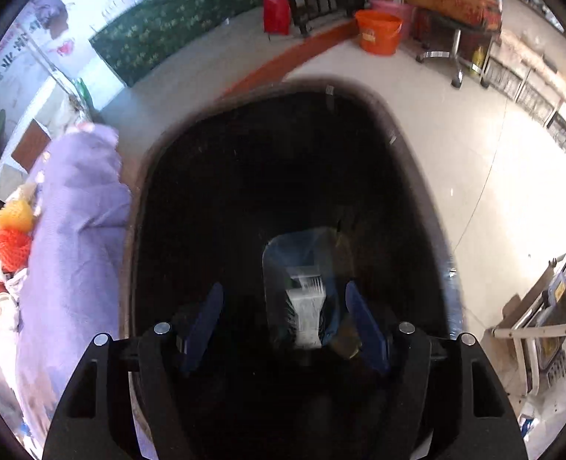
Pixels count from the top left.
Prompt: Next, the distance between the point at x=287, y=148 and the point at x=117, y=97.
A. 615 mm
B. 311 mm
C. 1214 mm
D. 2399 mm
Response: D

Prompt: Quick one: the point at x=223, y=56 or the point at x=315, y=132, which is farther out from the camera?
A. the point at x=223, y=56
B. the point at x=315, y=132
Response: A

Prompt: depth from camera for the point at x=141, y=226
A. 307 mm
B. 151 mm
Response: B

